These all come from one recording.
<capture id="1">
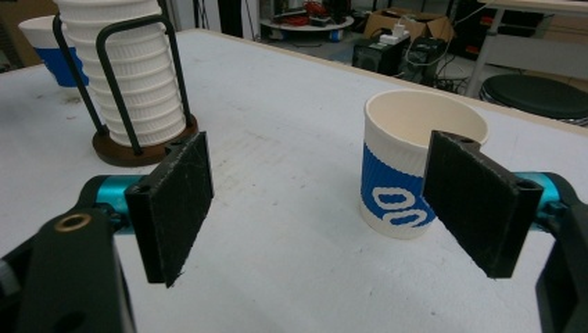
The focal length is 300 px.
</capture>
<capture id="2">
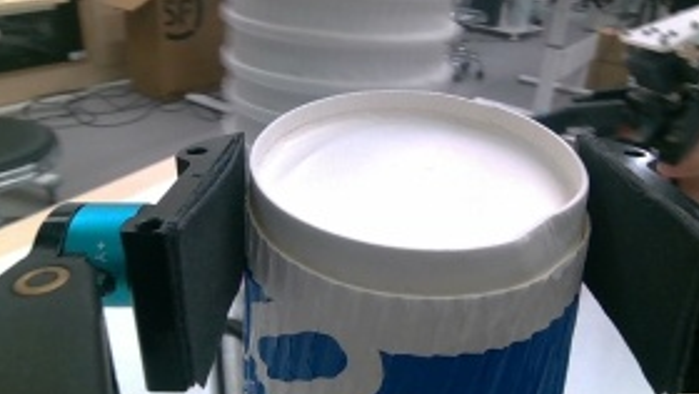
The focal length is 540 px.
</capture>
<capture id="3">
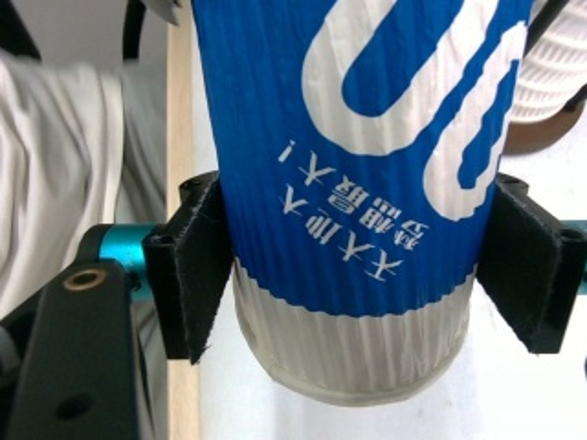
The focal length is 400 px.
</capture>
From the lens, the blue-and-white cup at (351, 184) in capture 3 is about 7 cm away.
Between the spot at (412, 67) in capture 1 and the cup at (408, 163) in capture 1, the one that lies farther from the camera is the spot at (412, 67) in capture 1.
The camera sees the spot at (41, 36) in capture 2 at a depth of 251 cm.
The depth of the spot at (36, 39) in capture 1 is 36 cm.
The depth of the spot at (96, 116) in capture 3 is 32 cm.
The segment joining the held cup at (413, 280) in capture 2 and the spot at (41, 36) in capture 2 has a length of 294 cm.
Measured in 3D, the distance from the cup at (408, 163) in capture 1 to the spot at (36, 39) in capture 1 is 44 cm.
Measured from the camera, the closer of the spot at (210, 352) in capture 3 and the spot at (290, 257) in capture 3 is the spot at (290, 257) in capture 3.
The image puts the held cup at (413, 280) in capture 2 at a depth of 7 cm.
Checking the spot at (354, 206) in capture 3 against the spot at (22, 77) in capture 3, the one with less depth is the spot at (354, 206) in capture 3.
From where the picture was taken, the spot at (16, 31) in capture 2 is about 240 cm away.
